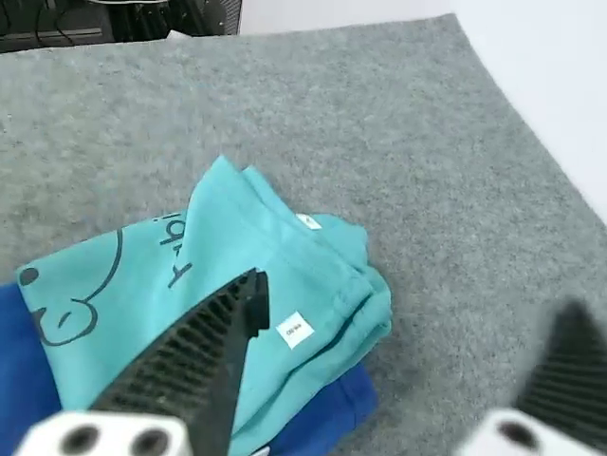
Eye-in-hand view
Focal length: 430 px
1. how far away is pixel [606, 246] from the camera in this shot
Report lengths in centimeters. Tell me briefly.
In camera coordinates, pixel [606, 246] has a depth of 34.9 cm.
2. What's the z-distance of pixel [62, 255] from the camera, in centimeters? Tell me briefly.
From the viewpoint of this photo, pixel [62, 255] is 24.2 cm away.
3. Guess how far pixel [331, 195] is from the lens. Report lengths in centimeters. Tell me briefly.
Looking through the camera, pixel [331, 195] is about 32.4 cm away.
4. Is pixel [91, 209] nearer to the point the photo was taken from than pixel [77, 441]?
no
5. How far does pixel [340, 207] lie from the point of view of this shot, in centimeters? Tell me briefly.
The camera is separated from pixel [340, 207] by 32.0 cm.
